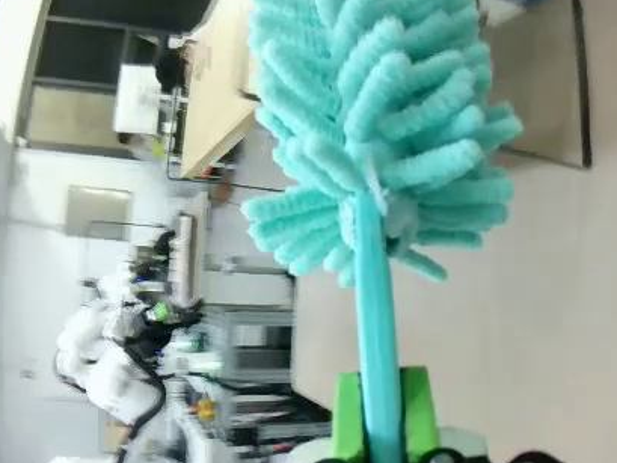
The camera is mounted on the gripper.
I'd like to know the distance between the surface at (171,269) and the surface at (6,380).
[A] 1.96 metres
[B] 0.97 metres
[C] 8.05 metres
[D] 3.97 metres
D
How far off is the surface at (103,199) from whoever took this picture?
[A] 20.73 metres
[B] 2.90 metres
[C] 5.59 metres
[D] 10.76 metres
C
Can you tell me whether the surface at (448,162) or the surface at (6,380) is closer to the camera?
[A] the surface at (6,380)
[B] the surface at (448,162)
B
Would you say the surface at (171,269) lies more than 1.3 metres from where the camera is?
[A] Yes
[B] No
A
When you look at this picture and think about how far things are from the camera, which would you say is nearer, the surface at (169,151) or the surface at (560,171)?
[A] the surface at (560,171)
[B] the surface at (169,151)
A
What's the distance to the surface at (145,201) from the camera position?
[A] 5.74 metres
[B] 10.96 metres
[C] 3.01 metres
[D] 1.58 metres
A
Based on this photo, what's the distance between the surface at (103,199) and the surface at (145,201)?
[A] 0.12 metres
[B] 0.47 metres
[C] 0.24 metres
B
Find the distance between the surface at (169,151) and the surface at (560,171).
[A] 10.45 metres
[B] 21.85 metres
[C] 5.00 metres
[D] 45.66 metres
C
